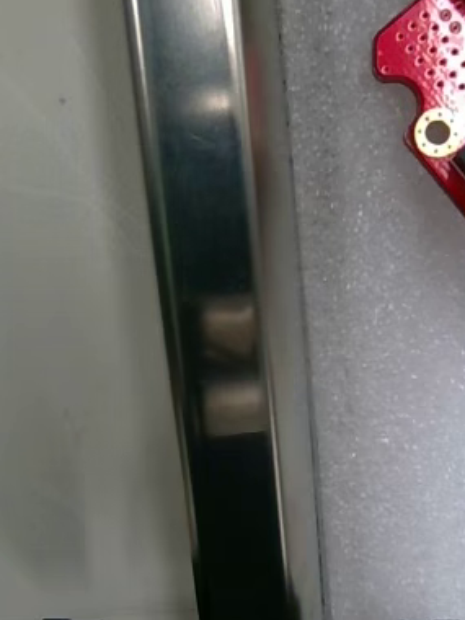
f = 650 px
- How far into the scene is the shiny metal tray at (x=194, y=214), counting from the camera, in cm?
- roughly 7.0 cm
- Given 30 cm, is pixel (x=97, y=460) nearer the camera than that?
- yes
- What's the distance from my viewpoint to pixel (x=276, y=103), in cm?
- roughly 7.8 cm
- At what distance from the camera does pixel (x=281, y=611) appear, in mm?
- roughly 81 mm
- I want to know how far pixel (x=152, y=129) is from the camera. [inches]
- roughly 2.7 in
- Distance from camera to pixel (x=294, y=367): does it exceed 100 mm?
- no
